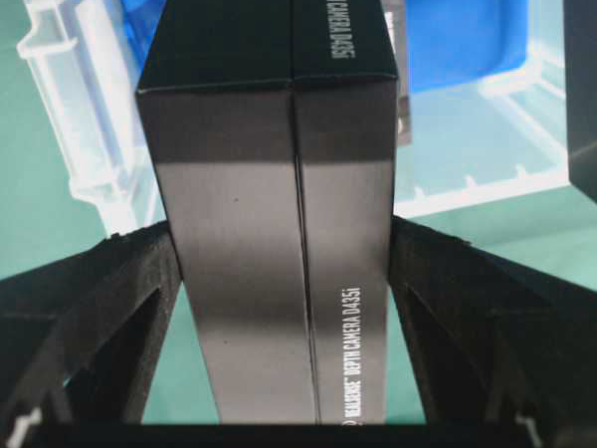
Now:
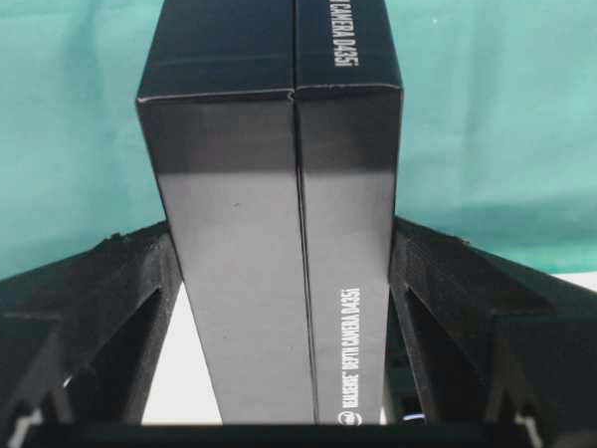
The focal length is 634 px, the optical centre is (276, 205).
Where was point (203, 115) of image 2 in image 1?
moved
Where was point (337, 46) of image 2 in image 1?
moved
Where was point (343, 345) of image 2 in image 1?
moved
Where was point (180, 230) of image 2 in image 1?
moved
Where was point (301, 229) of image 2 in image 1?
moved
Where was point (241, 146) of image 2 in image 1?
moved
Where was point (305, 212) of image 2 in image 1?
moved
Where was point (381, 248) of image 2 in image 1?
moved
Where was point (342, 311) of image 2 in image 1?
moved
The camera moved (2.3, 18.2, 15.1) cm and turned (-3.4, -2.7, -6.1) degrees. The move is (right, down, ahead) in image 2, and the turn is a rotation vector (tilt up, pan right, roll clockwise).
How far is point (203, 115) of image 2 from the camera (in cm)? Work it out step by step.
In image 1: it moved, so can't triangulate
Estimated depth ≈ 11.8 cm
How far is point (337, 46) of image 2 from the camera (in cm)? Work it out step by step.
In image 1: it moved, so can't triangulate
Estimated depth ≈ 12.3 cm
